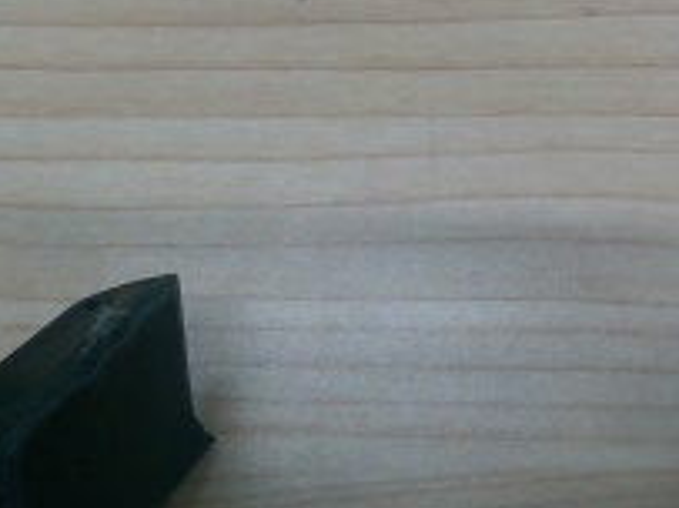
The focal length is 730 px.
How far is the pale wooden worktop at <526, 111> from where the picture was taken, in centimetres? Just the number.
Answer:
12
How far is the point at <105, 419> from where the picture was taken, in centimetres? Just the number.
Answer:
7
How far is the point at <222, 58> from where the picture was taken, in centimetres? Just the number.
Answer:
13
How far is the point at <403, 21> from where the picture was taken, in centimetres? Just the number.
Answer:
13
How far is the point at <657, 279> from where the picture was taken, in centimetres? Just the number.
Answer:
10
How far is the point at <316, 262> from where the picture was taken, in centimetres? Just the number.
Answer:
11
